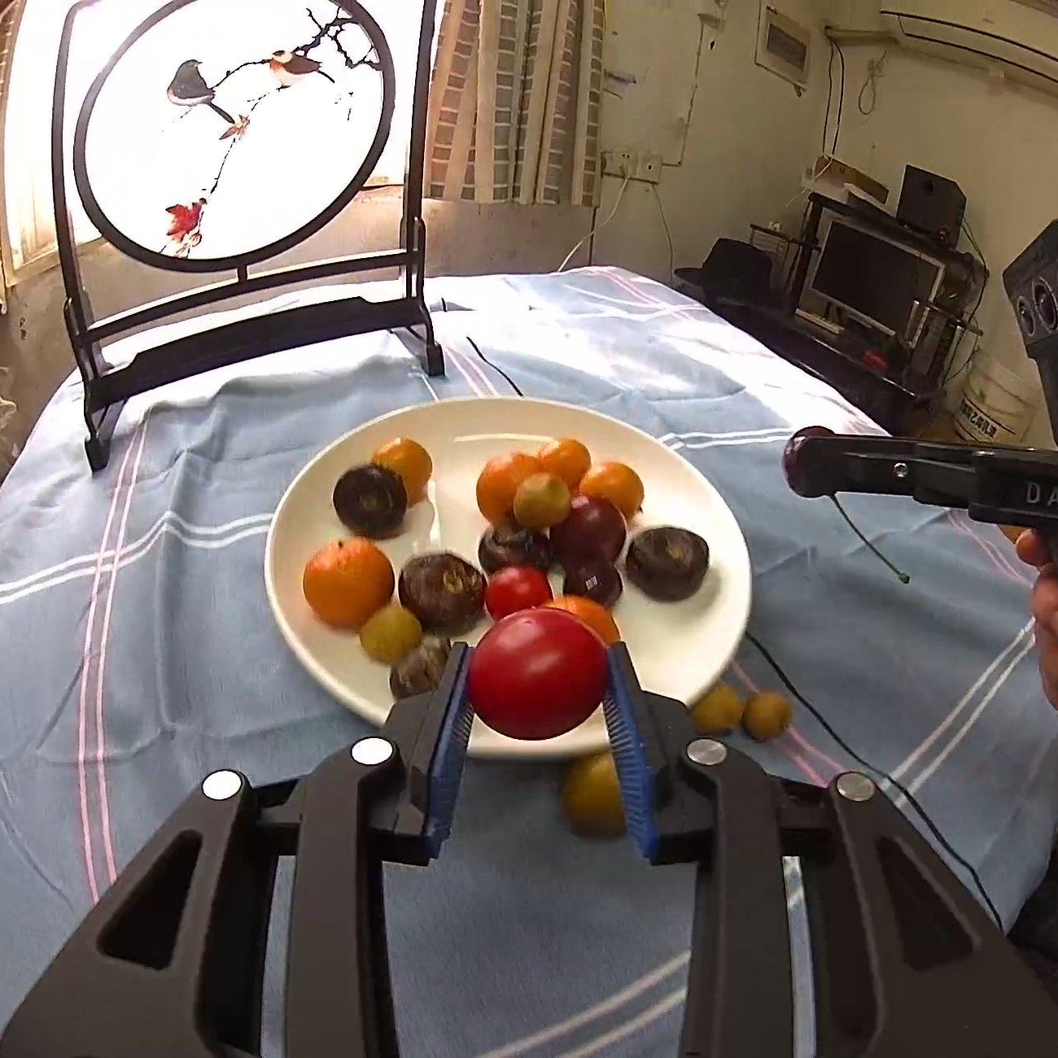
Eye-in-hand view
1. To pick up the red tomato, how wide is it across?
32 millimetres
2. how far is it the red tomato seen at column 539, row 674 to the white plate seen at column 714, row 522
208 millimetres
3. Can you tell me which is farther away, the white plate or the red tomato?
the white plate
